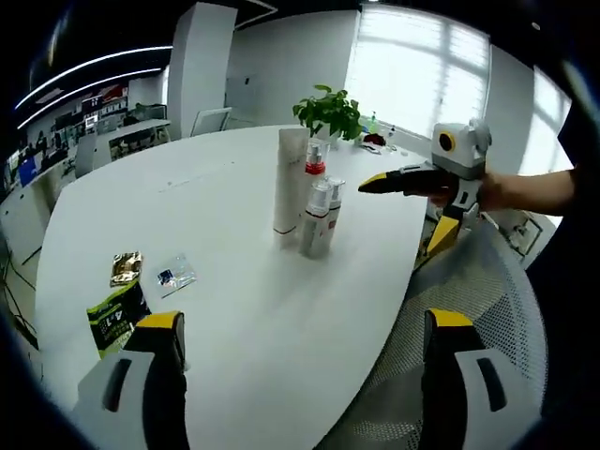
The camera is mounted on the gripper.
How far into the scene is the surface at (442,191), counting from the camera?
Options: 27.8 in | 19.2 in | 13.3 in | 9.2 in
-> 9.2 in
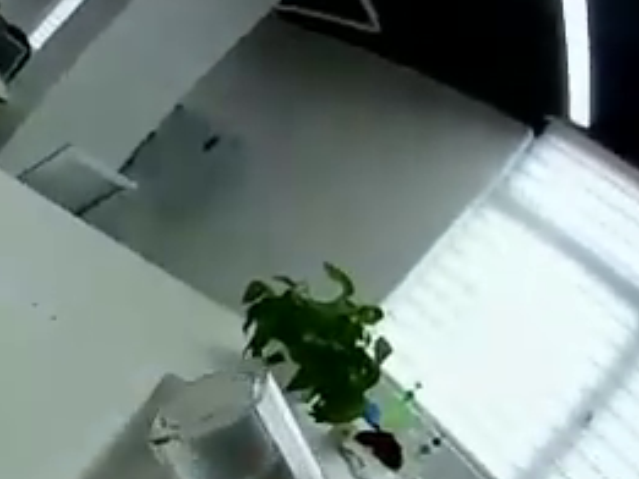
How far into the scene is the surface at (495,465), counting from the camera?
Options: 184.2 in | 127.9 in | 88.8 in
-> 88.8 in
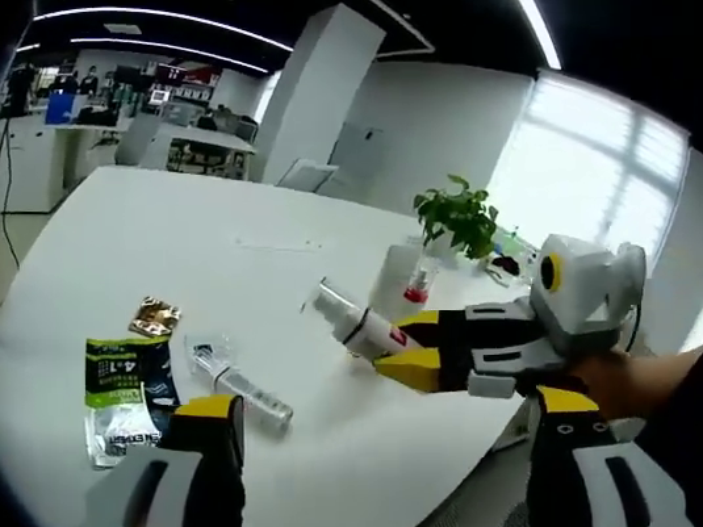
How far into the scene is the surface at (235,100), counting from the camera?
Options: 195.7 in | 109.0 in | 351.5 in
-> 195.7 in
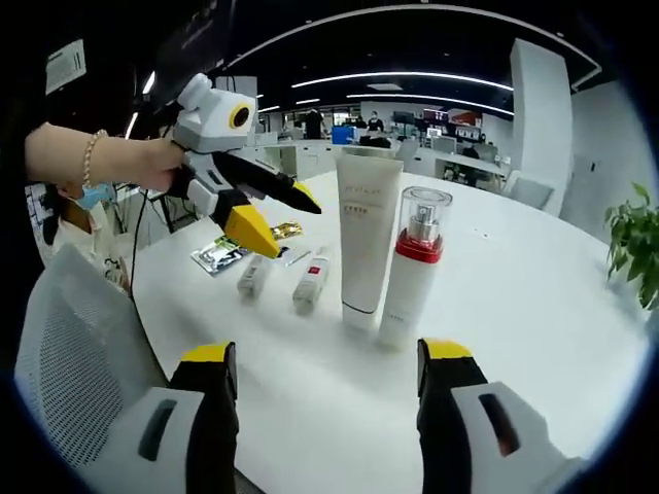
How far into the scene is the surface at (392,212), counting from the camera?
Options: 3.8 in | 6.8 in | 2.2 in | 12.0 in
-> 6.8 in
